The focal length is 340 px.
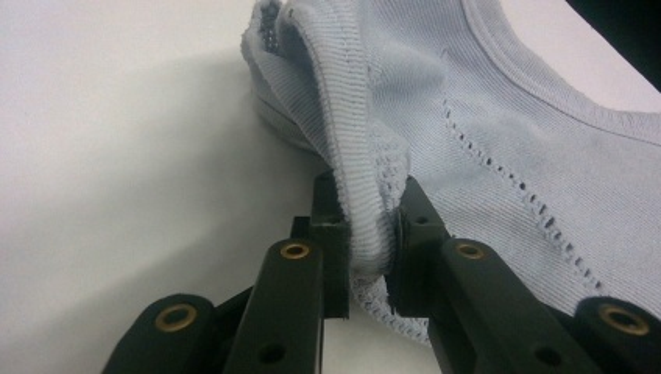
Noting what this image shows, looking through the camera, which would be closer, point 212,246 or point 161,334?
point 161,334

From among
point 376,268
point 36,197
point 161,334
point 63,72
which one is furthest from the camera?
point 63,72

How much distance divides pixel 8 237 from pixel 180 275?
53 millimetres

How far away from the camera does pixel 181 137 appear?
0.142 metres

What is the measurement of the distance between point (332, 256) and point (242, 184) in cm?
7.4

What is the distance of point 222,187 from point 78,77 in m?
0.075

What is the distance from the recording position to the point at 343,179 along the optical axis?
86 mm

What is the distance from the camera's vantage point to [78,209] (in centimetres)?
11.8

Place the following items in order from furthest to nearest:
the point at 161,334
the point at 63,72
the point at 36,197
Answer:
1. the point at 63,72
2. the point at 36,197
3. the point at 161,334

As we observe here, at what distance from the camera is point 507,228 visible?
0.563 ft

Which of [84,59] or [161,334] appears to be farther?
[84,59]

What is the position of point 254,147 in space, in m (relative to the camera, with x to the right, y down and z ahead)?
(-0.034, -0.018, 0.152)

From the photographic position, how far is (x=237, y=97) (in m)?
0.161

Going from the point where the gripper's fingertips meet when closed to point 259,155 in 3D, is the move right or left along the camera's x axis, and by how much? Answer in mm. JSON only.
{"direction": "left", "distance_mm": 41}

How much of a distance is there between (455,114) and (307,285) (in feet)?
0.531

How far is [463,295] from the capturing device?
2.41 inches

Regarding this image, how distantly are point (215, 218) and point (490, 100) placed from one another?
17.8cm

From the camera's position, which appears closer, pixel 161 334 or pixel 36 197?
pixel 161 334

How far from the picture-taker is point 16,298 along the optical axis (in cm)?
10.2

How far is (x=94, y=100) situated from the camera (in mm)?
137

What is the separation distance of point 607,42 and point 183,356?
453 millimetres

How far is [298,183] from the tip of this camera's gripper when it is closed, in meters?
0.046

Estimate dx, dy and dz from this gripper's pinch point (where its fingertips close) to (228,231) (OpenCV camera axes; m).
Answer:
(-0.049, 0.010, 0.018)

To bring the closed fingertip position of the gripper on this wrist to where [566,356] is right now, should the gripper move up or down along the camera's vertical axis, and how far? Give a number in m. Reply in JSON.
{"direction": "down", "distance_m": 0.016}

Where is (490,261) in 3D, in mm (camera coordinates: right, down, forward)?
(33, 15, 70)

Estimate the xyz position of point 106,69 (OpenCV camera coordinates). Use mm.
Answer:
(-96, -51, 144)

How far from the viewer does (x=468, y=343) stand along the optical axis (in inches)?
2.45
